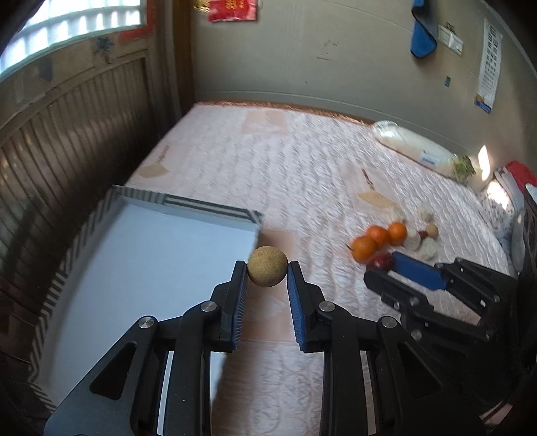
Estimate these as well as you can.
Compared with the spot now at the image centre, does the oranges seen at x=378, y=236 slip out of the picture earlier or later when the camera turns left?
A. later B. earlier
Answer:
B. earlier
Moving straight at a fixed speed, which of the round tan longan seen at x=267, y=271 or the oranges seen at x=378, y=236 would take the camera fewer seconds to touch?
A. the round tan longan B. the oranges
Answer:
A. the round tan longan
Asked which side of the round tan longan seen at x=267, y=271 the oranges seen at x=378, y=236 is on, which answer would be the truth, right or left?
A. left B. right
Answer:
B. right
